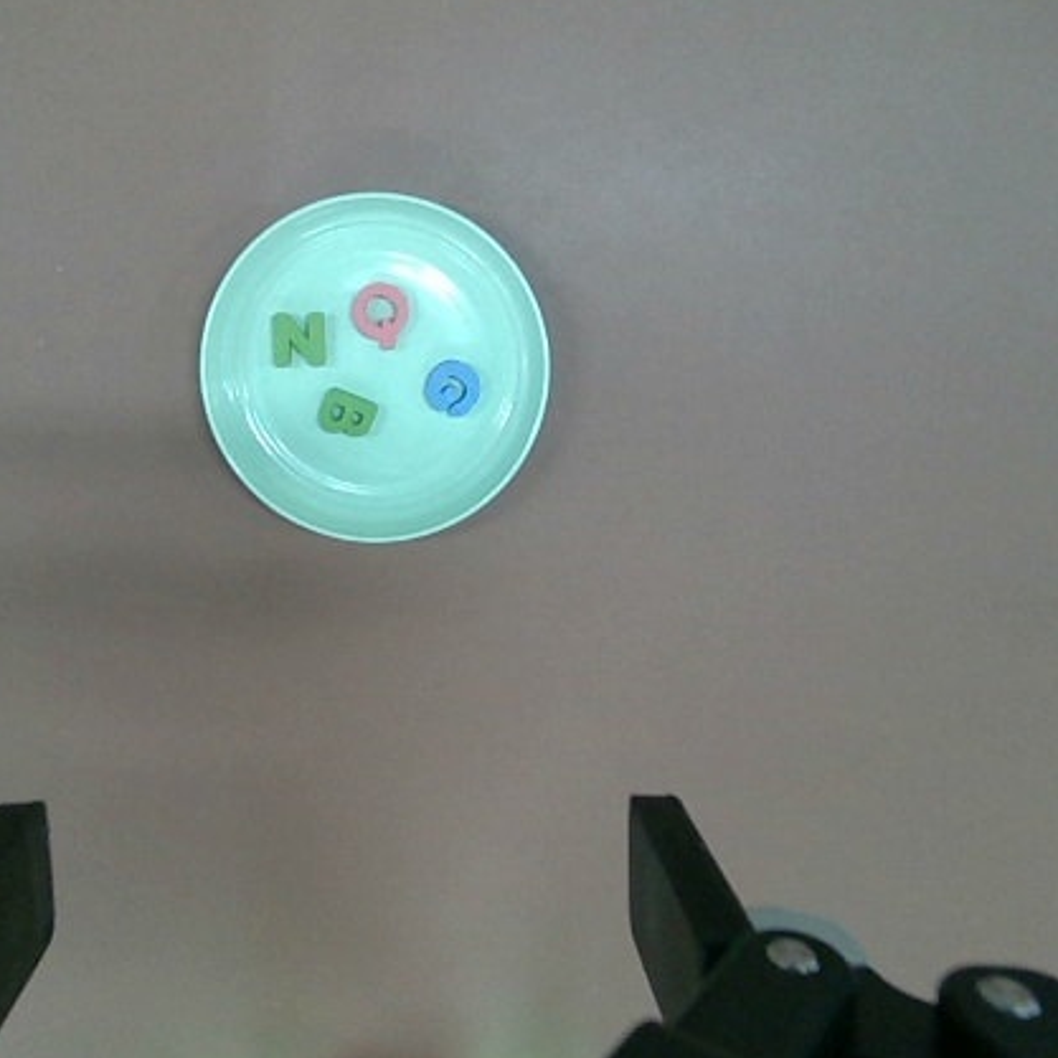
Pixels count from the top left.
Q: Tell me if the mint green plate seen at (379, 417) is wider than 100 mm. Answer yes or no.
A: Yes.
